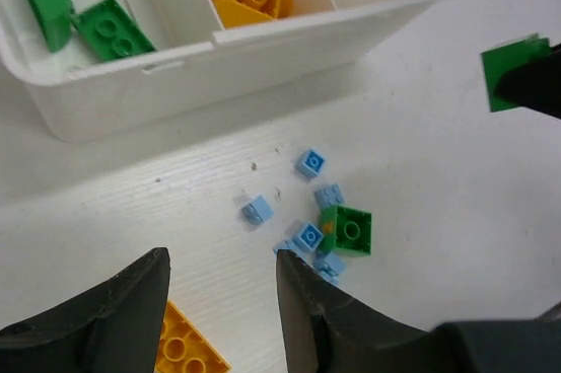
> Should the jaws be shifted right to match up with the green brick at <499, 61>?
Yes.
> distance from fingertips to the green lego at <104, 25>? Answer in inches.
Roughly 7.7 inches.
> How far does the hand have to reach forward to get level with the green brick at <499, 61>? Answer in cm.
Roughly 10.5 centimeters.
